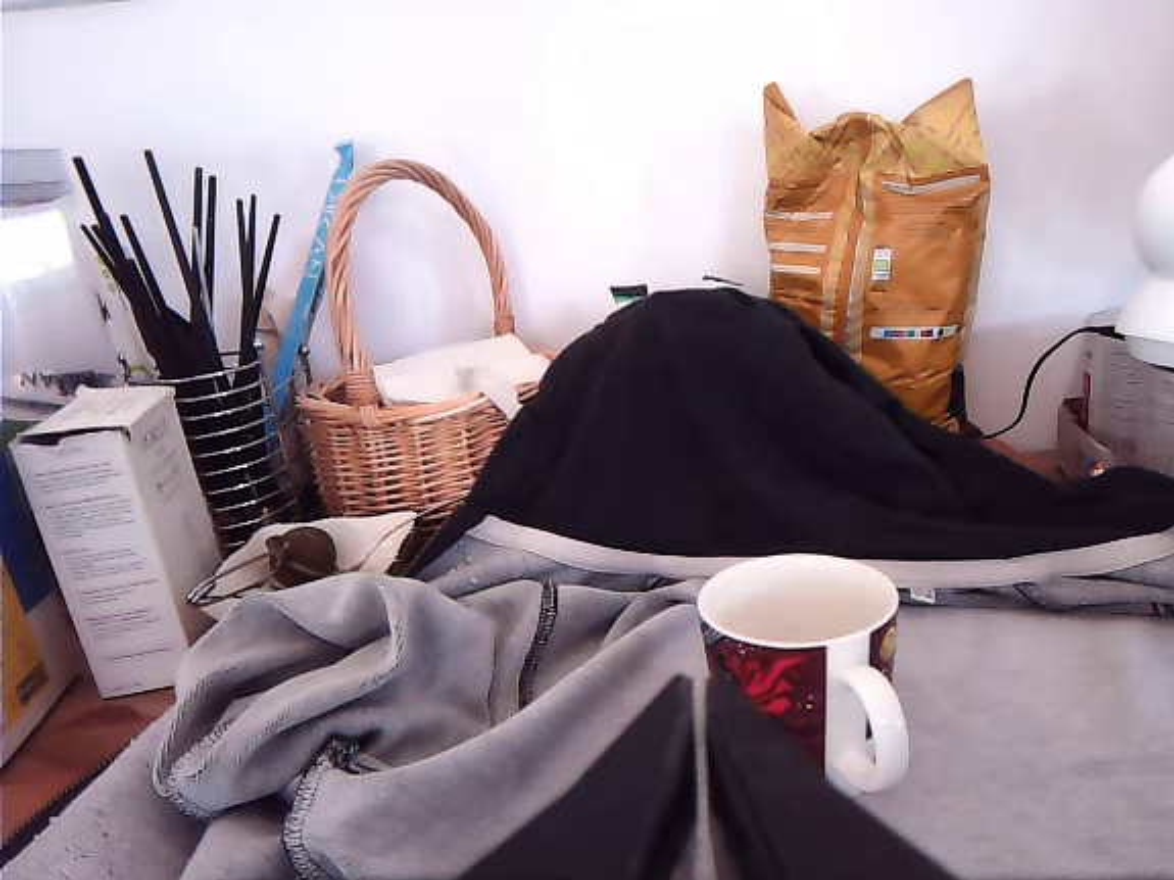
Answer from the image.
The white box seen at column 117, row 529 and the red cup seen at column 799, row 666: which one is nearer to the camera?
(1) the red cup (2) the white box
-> (1)
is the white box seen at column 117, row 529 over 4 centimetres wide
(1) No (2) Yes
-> (2)
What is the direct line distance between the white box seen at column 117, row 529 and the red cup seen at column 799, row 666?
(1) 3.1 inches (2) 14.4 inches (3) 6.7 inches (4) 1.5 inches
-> (2)
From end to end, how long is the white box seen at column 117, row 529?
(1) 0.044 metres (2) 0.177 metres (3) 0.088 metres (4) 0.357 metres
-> (2)
